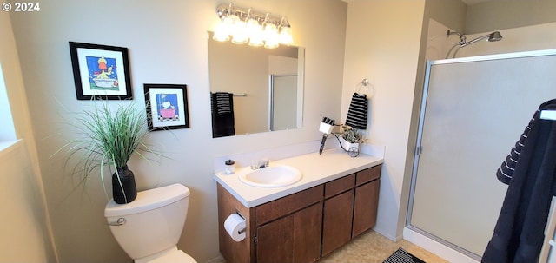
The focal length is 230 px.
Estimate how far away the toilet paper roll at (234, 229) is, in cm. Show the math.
Edges: (235, 212), (235, 241)
Actual size ≈ 18.5 cm
Apparent size = 241 - 212 = 29 px
Distance from the camera = focal length · actual size / apparent size = 230 · 18.5 / 29 = 146.7 cm
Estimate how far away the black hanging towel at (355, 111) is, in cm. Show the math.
Edges: (362, 94), (355, 128)
Actual size ≈ 35.6 cm
Apparent size = √((362 - 355)² + (128 - 94)²) = 35 px
Distance from the camera = focal length · actual size / apparent size = 230 · 35.6 / 35 = 233.9 cm
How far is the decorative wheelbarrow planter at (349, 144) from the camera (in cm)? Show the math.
Edges: (339, 139), (359, 147)
Actual size ≈ 22.0 cm
Apparent size = √((359 - 339)² + (147 - 139)²) = 22 px
Distance from the camera = focal length · actual size / apparent size = 230 · 22.0 / 22 = 230.0 cm
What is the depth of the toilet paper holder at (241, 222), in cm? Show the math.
Edges: (238, 211), (238, 235)
Actual size ≈ 15.3 cm
Apparent size = 235 - 211 = 24 px
Distance from the camera = focal length · actual size / apparent size = 230 · 15.3 / 24 = 146.6 cm
